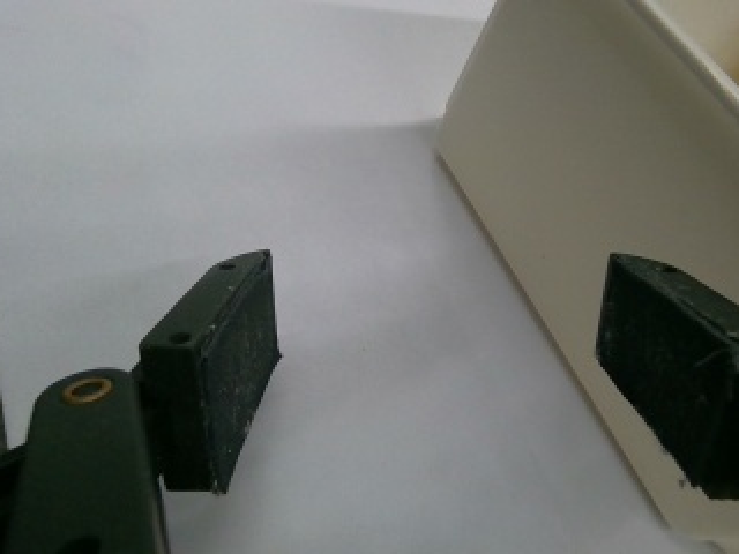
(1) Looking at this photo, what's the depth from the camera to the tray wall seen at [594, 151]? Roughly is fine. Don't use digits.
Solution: thirteen centimetres
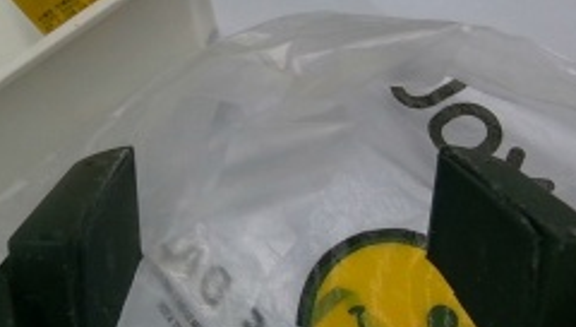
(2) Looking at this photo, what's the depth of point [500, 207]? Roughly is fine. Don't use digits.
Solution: eight centimetres
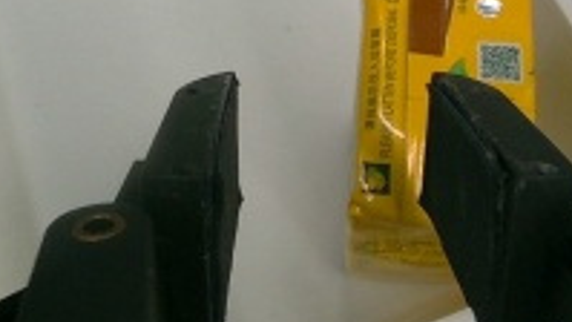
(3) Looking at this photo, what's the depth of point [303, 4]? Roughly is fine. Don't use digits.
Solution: twenty-seven centimetres
